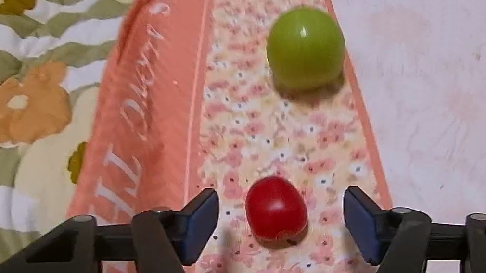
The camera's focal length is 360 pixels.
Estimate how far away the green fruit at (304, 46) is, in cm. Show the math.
Actual size ≈ 5.3 cm
Edge pixels: (292, 9), (318, 87)
Size in pixels = √((318 - 292)² + (87 - 9)²) = 82 px
Distance = focal length × actual size / size in pixels = 360 × 5.3 / 82 = 23.3 cm
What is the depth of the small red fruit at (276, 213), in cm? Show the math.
Actual size ≈ 3.3 cm
Edge pixels: (264, 177), (285, 239)
Size in pixels = √((285 - 264)² + (239 - 177)²) = 65 px
Distance = focal length × actual size / size in pixels = 360 × 3.3 / 65 = 18.3 cm
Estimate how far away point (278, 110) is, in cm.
23.7
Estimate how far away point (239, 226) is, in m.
0.188
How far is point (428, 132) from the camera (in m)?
0.214
